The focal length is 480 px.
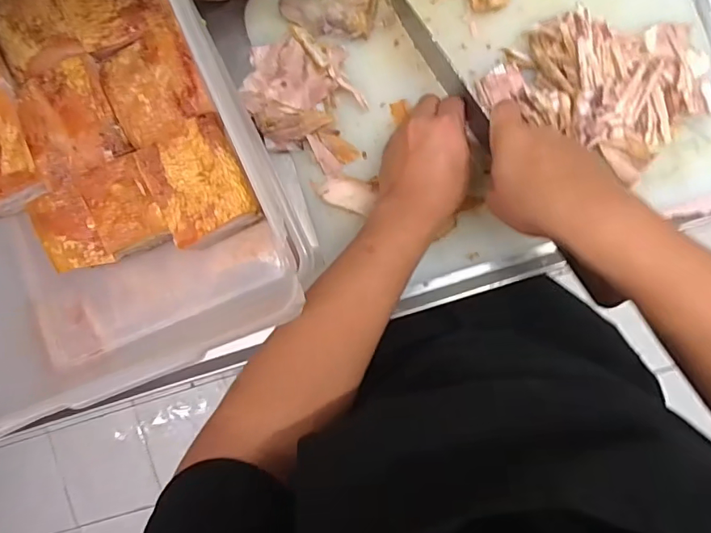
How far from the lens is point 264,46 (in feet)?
1.518

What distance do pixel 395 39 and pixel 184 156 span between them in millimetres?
258

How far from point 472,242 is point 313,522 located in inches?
14.14

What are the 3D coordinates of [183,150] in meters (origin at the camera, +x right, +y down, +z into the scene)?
(-0.128, -0.087, 0.334)

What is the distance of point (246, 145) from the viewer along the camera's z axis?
0.989 ft

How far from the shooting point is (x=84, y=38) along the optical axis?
1.111 feet

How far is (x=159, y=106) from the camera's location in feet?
1.123

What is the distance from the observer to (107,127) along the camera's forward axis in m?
0.343

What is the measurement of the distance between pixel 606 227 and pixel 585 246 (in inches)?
0.70

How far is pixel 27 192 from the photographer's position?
0.365 meters

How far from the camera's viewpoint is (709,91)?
453 millimetres

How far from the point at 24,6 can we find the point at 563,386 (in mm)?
469

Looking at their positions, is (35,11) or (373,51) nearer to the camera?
(35,11)

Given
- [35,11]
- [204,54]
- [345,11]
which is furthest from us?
[345,11]

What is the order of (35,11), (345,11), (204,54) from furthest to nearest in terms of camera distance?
(345,11)
(35,11)
(204,54)

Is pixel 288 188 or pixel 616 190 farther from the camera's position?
pixel 288 188

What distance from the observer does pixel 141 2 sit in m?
0.342

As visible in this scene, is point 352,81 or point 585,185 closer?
point 585,185

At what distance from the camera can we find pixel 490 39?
46.7 centimetres

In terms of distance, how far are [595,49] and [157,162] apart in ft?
1.271

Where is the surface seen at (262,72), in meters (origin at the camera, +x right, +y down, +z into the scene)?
(-0.096, -0.199, 0.460)

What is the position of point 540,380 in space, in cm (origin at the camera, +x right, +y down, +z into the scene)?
(9.9, 6.0, 28.8)

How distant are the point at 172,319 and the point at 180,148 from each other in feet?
0.495
